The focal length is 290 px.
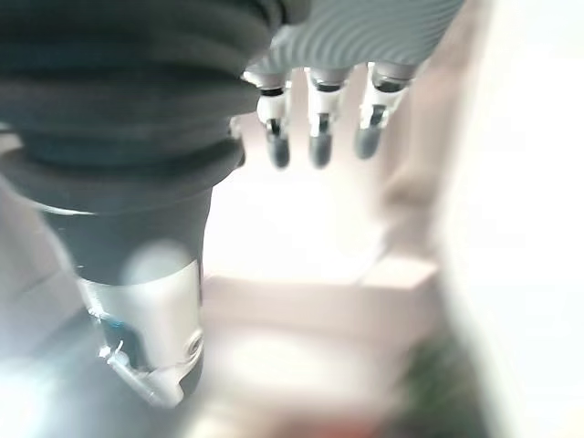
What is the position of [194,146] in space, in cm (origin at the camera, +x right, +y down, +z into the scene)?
(-1.8, -1.8, 6.0)

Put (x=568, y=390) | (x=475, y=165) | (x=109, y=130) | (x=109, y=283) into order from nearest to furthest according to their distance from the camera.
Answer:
(x=109, y=130) < (x=109, y=283) < (x=568, y=390) < (x=475, y=165)

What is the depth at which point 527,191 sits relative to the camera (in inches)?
24.83

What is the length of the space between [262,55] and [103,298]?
0.071m

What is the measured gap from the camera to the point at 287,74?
111mm

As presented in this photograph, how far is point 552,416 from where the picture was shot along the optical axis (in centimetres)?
52.9

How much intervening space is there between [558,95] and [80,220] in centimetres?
80.5

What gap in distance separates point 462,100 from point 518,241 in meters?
0.535

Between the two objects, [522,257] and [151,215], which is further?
[522,257]

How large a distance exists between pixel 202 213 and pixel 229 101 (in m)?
0.028

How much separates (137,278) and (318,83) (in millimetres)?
104

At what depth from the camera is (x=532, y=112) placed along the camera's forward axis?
626 millimetres

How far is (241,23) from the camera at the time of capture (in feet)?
0.173

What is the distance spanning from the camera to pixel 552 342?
54.0 centimetres

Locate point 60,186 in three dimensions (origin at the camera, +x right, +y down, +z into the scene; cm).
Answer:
(-4.0, -0.9, 5.3)

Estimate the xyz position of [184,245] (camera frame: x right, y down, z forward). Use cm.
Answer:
(-2.4, 0.3, 7.4)

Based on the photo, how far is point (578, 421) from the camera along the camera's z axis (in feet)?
1.539

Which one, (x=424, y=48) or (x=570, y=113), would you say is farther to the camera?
(x=570, y=113)

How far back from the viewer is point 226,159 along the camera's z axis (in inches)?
2.66

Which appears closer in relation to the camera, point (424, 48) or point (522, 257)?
point (424, 48)

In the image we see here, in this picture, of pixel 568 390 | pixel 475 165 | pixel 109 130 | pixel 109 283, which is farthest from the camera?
pixel 475 165

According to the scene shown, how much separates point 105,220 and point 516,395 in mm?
883

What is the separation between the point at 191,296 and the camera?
0.083m
